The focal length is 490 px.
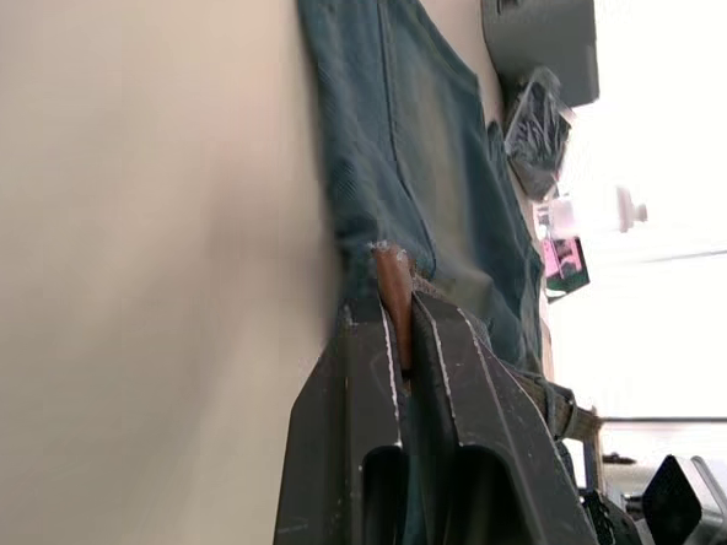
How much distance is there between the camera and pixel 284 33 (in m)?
0.171

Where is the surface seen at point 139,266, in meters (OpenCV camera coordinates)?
(-0.047, -0.001, 0.100)

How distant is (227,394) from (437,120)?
0.248 metres

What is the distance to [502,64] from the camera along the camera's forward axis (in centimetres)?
57.6

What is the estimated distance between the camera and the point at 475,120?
0.376 metres

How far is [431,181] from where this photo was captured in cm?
29.0

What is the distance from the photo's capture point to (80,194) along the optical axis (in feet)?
0.298

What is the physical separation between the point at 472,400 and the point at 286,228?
0.101m

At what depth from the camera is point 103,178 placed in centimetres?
9.6

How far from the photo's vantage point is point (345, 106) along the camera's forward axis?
189mm

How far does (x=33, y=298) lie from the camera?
0.263ft

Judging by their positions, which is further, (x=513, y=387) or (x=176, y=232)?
(x=176, y=232)

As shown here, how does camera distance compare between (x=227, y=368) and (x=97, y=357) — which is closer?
(x=97, y=357)

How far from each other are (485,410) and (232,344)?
77mm

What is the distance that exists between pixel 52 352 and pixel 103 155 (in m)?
0.040

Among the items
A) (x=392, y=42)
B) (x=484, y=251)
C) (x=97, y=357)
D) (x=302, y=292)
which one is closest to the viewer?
(x=97, y=357)

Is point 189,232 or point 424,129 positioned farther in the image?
point 424,129

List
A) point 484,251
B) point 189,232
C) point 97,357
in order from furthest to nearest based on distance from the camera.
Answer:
point 484,251 → point 189,232 → point 97,357

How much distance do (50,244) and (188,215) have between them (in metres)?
0.035

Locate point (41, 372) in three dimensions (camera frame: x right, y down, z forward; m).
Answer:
(-0.054, 0.017, 0.079)

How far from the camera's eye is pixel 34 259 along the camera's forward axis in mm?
82

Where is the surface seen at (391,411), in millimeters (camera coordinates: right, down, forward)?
(3, 18, 63)
